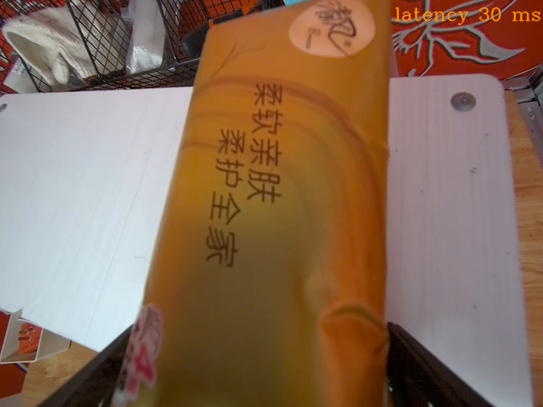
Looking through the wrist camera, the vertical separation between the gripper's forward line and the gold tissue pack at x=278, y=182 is 6.1 centimetres up.
